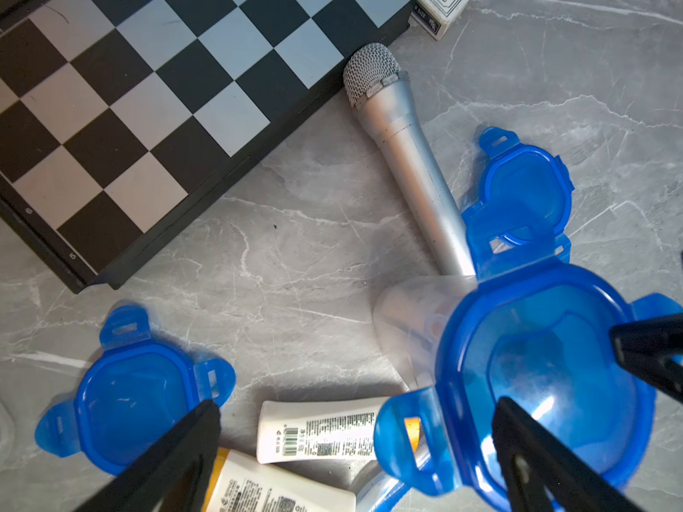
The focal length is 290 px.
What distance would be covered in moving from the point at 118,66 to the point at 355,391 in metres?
0.273

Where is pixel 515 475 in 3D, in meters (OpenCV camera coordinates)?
(0.053, 0.062, 0.085)

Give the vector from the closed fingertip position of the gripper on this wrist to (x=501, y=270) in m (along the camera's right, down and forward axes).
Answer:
(0.051, -0.044, 0.002)

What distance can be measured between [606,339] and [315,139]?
22.1cm

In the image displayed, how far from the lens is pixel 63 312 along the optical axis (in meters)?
0.219

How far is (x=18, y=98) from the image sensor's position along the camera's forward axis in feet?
0.615

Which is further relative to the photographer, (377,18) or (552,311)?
(377,18)

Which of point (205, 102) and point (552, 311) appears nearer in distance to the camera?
point (552, 311)

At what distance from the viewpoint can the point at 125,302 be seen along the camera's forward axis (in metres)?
0.223

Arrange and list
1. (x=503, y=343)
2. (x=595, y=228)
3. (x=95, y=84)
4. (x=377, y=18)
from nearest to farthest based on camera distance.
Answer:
(x=503, y=343)
(x=95, y=84)
(x=377, y=18)
(x=595, y=228)

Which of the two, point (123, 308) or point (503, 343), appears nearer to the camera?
point (503, 343)

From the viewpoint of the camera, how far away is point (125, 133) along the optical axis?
192mm

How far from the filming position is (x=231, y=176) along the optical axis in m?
0.218

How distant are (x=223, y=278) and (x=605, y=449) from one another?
233 mm

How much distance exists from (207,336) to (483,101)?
306 millimetres

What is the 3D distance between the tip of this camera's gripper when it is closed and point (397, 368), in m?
0.143

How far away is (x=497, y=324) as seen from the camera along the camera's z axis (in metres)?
0.096

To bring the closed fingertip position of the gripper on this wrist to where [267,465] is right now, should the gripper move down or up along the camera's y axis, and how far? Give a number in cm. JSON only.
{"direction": "down", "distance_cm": 9.3}

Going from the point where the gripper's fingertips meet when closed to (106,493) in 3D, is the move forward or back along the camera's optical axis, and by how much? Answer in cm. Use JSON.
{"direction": "back", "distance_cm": 3.3}

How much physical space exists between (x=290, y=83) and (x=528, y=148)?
0.205 meters

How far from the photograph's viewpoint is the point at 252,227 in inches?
9.22

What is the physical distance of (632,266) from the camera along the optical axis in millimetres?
268

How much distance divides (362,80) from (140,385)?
0.850ft

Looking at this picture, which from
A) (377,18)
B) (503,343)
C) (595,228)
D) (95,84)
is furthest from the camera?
(595,228)

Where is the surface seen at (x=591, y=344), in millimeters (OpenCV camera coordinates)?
(91, 30, 100)

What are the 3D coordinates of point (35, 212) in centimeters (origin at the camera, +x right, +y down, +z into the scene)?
(-18.6, -2.5, 18.6)

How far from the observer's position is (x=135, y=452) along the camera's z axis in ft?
0.691
